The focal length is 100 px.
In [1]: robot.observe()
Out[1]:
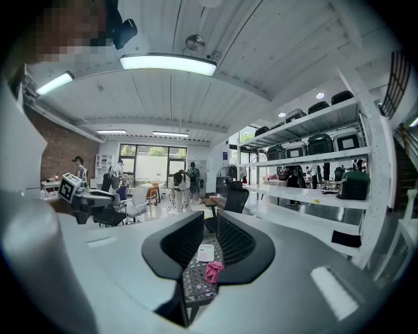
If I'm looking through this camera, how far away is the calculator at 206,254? 0.58 m
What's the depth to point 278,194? 1.05 m
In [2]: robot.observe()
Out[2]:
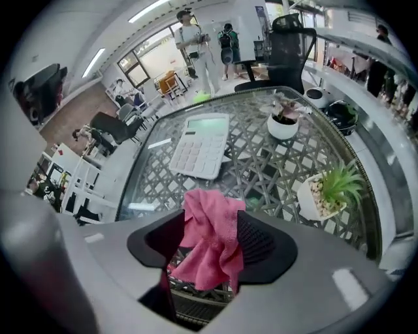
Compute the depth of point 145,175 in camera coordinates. 0.26 m
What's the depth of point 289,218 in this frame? 0.12 m
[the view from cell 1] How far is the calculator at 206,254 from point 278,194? 1.06 m
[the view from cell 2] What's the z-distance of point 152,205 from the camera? 0.20 m
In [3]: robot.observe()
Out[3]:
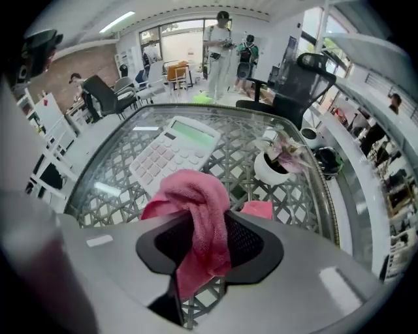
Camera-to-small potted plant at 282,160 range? 0.11 m
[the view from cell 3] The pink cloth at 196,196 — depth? 0.09 m
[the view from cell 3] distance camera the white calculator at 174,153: 0.16 m
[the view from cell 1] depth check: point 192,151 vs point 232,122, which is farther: point 192,151
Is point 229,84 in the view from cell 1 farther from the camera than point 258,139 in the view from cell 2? yes
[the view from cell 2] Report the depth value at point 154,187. 0.22 m
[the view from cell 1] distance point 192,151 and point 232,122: 2.50 m
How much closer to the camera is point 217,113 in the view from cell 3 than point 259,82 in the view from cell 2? 0.49 m
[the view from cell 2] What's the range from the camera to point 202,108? 0.36 m
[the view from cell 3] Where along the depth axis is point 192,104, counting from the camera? 0.33 m
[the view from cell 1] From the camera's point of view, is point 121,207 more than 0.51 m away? yes
